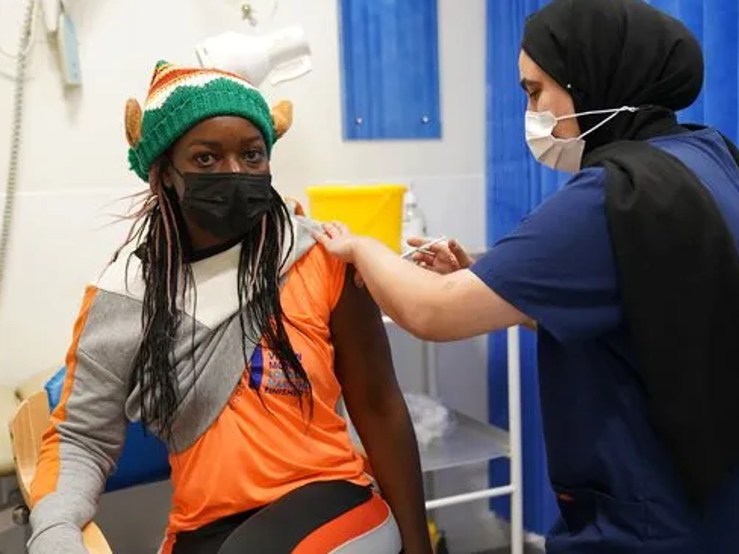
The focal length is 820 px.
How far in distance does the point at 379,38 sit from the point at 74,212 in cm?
96

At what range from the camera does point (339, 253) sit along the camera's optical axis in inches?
50.2

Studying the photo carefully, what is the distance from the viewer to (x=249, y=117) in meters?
1.34

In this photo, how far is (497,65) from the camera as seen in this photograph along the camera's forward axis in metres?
2.40

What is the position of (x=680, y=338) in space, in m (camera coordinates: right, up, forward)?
(0.36, -0.07, 0.93)

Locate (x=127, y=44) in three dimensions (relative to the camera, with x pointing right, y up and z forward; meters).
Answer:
(-0.61, 0.59, 2.10)

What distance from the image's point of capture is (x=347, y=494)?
1.29m

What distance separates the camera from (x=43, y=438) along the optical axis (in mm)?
1375

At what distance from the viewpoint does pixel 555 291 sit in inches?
38.0

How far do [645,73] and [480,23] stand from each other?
1.48m

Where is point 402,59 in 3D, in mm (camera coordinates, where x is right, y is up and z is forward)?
(95, 632, 2374)

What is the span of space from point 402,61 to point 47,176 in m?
1.02

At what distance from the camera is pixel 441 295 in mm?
1043

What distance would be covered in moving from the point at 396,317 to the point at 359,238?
18 cm

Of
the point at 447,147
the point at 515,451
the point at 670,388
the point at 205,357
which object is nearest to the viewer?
the point at 670,388

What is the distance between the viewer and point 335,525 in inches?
48.4

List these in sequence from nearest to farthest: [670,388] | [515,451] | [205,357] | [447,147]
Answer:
[670,388], [205,357], [515,451], [447,147]

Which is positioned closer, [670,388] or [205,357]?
[670,388]

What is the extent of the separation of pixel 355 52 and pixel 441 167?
0.43 m

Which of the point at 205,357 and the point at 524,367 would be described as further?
the point at 524,367

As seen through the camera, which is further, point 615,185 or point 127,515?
point 127,515

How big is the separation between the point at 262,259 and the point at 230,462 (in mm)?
336

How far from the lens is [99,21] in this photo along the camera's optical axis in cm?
207
